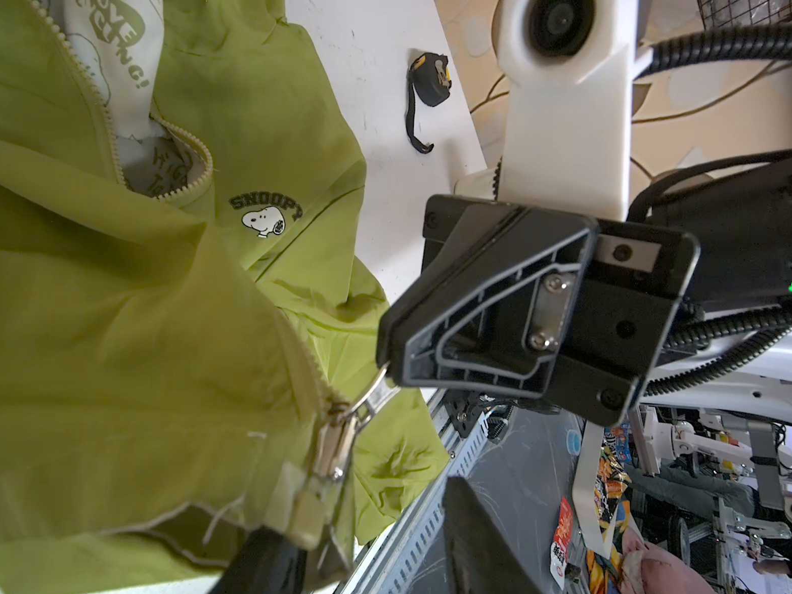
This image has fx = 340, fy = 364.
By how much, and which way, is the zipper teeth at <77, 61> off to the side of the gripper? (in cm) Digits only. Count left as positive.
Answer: 16.0
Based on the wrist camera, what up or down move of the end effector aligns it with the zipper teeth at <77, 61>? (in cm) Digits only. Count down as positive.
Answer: -11.5
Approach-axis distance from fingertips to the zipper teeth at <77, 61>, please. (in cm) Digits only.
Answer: 15.8
